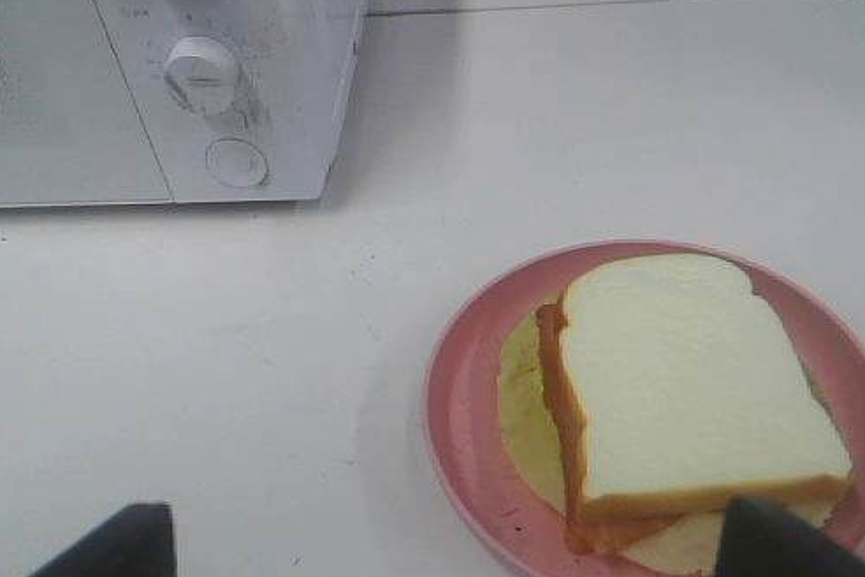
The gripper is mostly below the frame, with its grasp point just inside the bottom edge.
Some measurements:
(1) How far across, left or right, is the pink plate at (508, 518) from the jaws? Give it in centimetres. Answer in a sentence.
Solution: The horizontal offset in the image from the tool tip to the pink plate at (508, 518) is 3.4 centimetres right.
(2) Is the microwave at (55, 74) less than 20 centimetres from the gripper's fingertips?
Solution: No
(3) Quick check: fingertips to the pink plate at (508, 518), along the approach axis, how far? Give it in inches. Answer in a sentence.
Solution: The pink plate at (508, 518) lies ahead of the gripper tips, along the gripper axis, by 9.3 inches.
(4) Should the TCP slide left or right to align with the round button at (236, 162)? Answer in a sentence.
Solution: The round button at (236, 162) lies to the gripper's left.
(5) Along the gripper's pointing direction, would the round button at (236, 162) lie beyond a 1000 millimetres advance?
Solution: No
